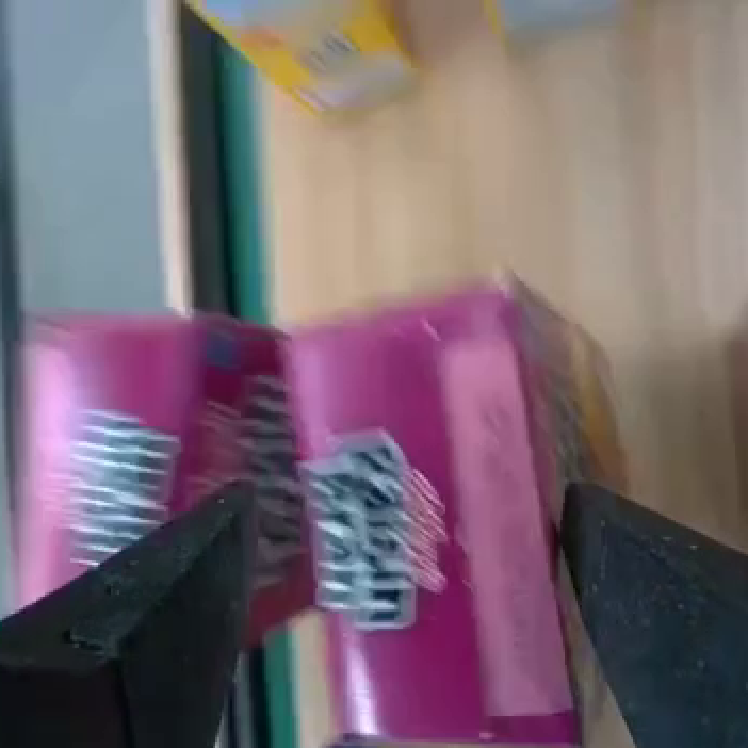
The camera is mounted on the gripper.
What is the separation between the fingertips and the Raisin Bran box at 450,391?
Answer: 20 millimeters.
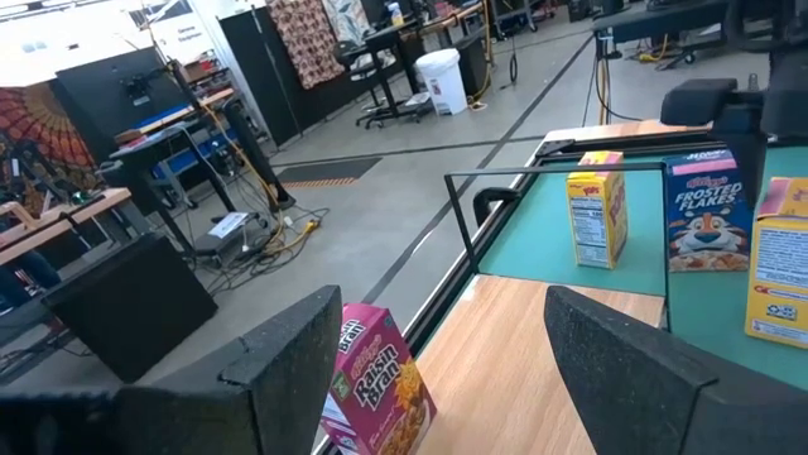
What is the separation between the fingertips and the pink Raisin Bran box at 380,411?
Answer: 208 millimeters.
